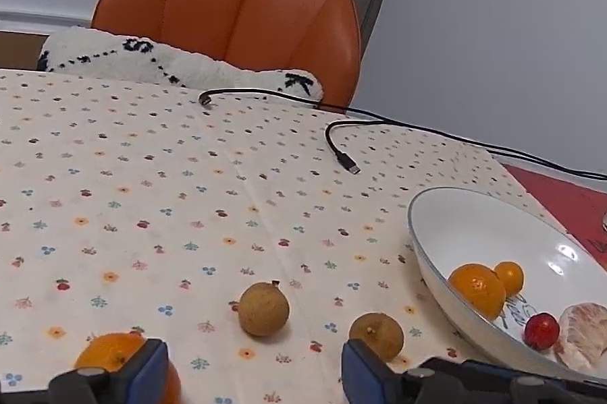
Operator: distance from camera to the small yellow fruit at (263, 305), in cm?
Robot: 23.3 cm
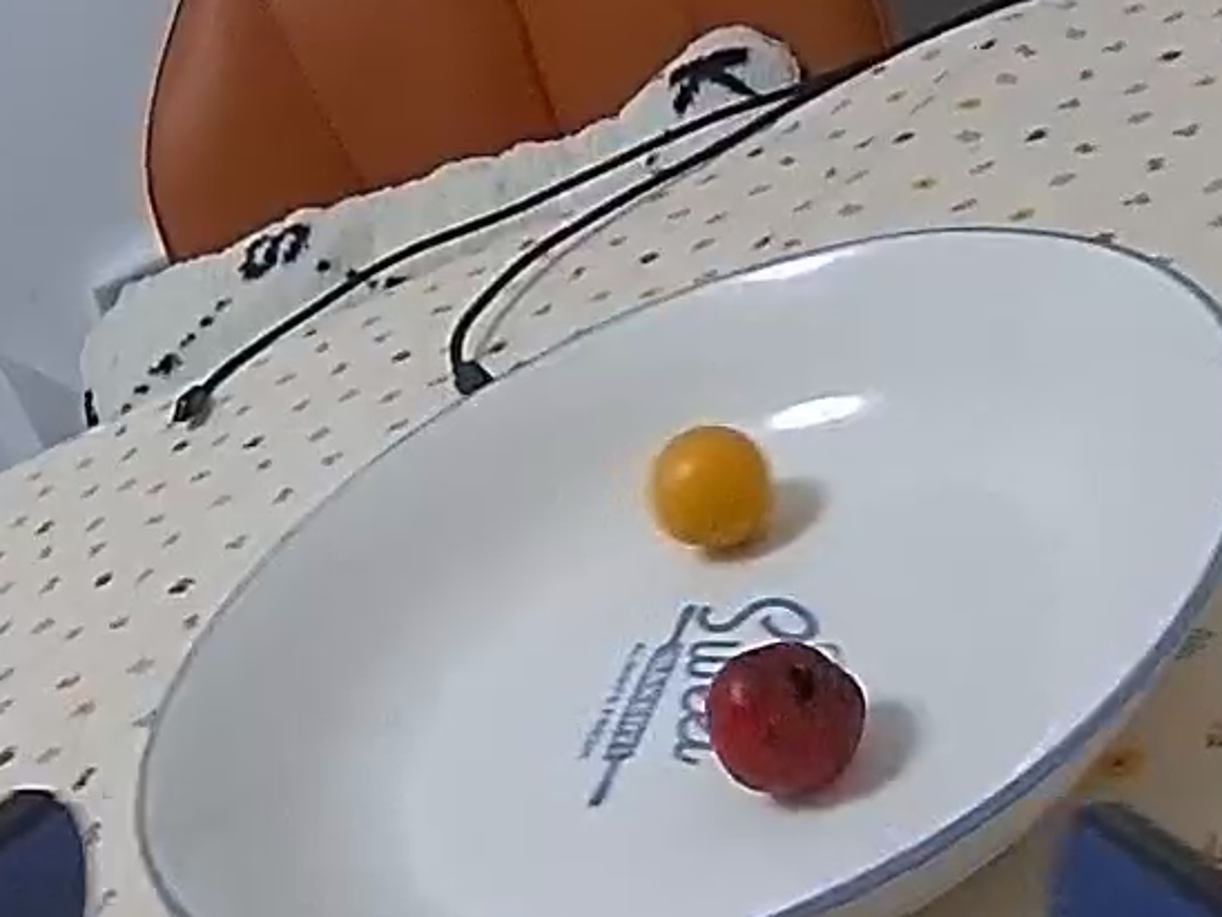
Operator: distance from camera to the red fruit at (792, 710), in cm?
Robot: 25.3 cm
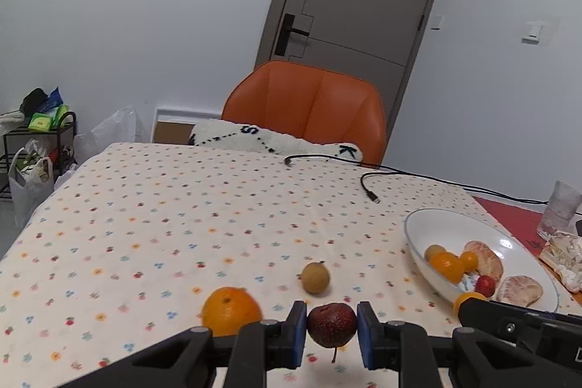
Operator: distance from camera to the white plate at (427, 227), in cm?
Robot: 37.9 cm
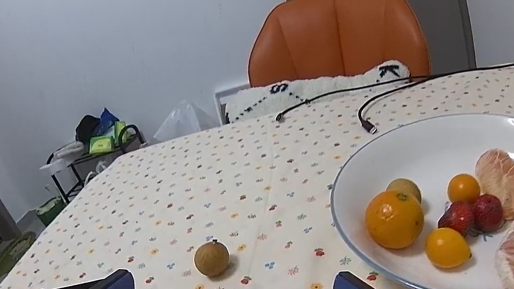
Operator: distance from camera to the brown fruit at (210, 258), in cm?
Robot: 25.1 cm
